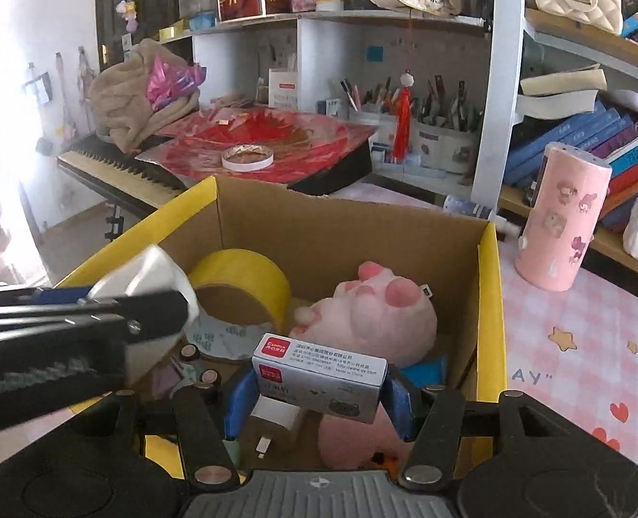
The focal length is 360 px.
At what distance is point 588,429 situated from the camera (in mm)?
212

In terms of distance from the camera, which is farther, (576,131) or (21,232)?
(21,232)

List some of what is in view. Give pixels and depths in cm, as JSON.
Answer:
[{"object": "pink table", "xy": [594, 351], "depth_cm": 28.5}, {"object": "pink can", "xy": [563, 216], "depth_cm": 32.4}, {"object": "small white packet", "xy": [319, 380], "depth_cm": 12.3}, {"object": "yellow tape roll", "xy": [240, 281], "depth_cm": 24.4}, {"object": "pink plush toy", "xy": [377, 311], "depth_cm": 23.0}]

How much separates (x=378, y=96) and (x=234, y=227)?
23.73 inches

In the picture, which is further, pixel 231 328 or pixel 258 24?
pixel 258 24

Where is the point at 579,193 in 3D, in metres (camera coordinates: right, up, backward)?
(0.276, 0.075, -0.302)

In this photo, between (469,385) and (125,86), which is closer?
(469,385)

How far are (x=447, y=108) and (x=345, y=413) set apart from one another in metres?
0.697

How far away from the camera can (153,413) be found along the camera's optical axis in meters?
0.079

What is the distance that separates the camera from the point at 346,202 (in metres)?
0.276

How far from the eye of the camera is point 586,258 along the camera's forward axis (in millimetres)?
427

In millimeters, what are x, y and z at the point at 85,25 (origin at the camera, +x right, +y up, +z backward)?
(-1503, 1573, -1578)

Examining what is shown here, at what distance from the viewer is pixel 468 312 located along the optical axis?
241 mm

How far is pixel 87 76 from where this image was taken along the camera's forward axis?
176.2 cm

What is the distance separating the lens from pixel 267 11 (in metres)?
0.654

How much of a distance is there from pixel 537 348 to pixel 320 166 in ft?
1.236

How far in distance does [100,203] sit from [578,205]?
2.700 meters

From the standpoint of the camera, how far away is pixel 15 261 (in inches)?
69.60
